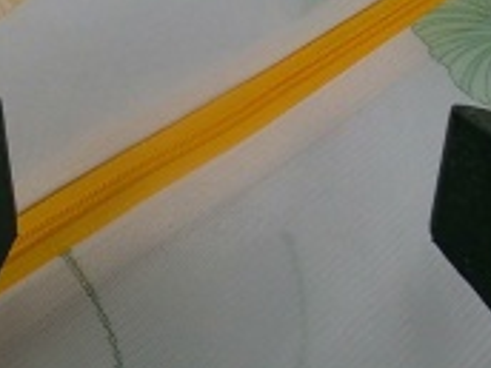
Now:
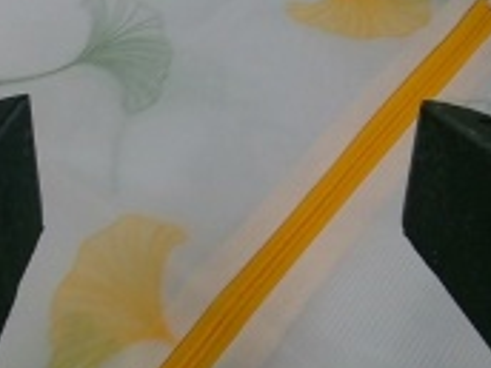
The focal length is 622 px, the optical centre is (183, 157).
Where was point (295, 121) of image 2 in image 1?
out of view
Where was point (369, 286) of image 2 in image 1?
out of view
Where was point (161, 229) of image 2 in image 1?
out of view
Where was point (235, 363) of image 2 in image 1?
out of view
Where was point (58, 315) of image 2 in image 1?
out of view
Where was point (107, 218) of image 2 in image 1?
out of view
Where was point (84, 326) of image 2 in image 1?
out of view
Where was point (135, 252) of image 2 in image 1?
out of view
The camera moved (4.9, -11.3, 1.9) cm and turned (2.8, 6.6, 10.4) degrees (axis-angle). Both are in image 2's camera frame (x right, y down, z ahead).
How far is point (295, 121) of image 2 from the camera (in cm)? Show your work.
Match in image 1: out of view, so can't triangulate
Estimated depth ~ 20.5 cm
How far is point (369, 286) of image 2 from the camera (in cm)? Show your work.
Match in image 1: out of view, so can't triangulate
Estimated depth ~ 17.6 cm
